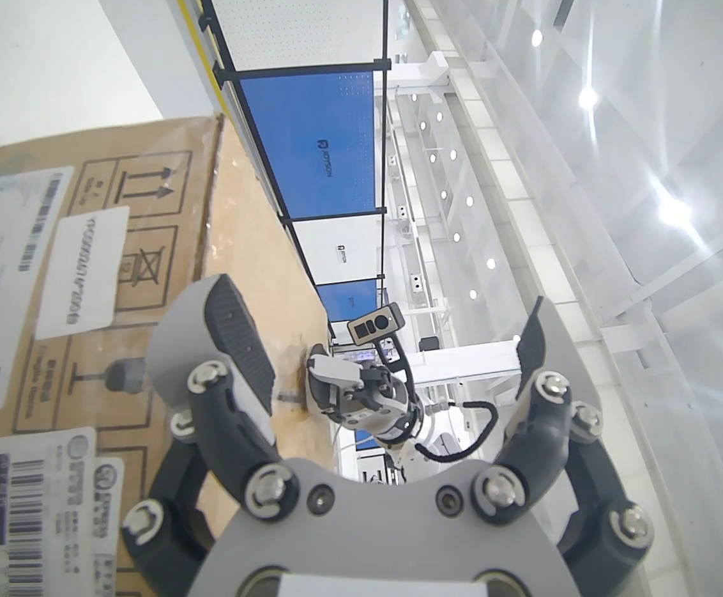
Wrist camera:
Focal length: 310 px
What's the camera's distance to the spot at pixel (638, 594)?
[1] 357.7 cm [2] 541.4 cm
1
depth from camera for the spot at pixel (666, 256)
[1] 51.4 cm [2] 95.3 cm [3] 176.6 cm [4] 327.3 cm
4
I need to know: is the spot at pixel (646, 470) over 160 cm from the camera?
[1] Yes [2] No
1
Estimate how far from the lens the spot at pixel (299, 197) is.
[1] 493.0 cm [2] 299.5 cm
2
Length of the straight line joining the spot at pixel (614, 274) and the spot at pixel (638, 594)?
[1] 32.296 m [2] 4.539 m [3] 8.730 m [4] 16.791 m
2
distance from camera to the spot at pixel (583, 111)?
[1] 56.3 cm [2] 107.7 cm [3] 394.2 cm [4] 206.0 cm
3
